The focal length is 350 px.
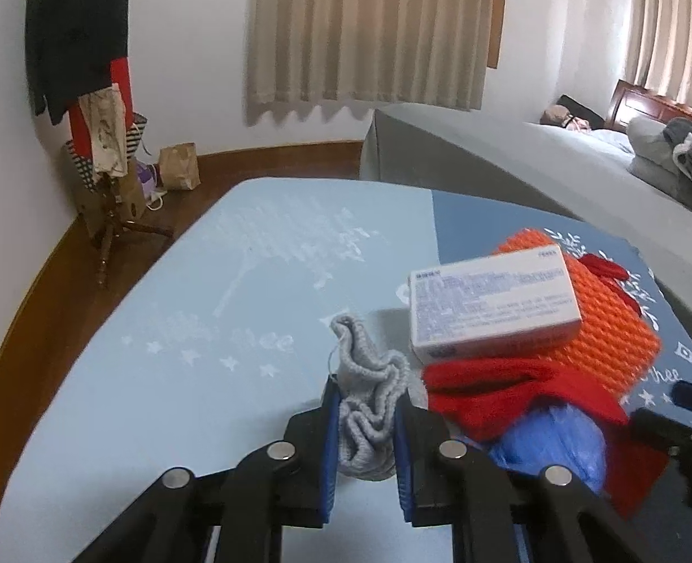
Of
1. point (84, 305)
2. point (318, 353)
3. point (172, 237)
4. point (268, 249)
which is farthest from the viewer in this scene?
point (172, 237)

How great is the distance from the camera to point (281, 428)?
6.95 inches

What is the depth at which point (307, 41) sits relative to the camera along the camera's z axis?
1550 millimetres

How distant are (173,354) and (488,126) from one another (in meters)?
1.463

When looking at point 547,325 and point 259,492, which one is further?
point 547,325

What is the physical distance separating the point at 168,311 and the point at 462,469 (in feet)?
0.809

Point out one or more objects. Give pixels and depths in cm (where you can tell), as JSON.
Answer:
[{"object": "coat rack", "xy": [88, 96]}, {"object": "white box", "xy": [492, 308], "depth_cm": 18.6}, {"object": "crumpled grey sock", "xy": [368, 402], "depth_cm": 10.4}, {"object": "grey bed", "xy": [591, 181], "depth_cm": 82.8}]

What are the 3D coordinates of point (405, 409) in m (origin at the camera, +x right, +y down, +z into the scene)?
(0.017, 0.037, 0.095)

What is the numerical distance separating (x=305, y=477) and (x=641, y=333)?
225 mm

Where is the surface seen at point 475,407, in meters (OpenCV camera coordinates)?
(0.067, 0.065, 0.162)

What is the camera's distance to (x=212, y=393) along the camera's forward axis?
192mm

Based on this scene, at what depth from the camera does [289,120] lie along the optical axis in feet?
6.148

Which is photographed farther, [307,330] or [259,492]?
[307,330]

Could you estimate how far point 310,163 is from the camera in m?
2.050

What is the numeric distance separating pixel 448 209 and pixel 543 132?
152.9cm

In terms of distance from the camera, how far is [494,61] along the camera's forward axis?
6.446 ft

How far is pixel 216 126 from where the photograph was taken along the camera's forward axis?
175.4cm

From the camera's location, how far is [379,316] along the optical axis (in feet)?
0.835
